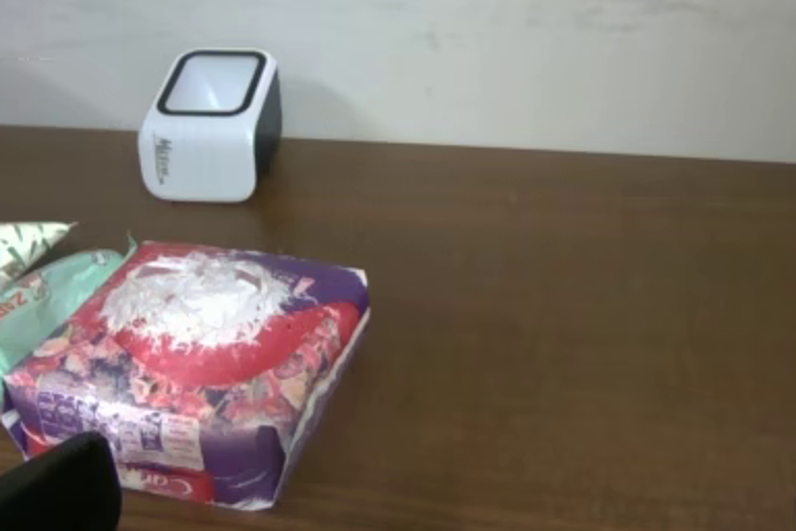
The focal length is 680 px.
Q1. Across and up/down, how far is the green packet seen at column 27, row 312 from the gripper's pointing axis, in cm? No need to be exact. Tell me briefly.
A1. Go 21 cm left and 11 cm down.

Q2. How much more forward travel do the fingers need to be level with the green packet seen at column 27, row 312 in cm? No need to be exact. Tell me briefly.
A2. About 21 cm along the axis.

